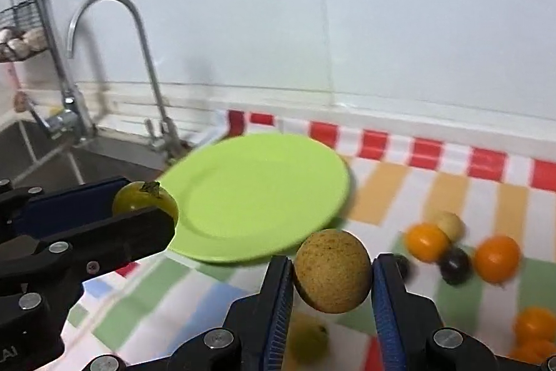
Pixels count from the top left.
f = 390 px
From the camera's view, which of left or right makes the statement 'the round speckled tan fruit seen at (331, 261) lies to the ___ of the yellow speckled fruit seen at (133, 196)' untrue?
left

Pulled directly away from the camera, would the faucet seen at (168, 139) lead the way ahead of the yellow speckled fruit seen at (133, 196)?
yes

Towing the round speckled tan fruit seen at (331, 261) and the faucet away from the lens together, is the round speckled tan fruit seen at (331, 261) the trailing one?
yes

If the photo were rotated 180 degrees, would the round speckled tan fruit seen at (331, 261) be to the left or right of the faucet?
left

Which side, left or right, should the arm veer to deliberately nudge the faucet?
left

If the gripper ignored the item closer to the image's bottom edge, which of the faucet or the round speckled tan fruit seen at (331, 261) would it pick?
the faucet

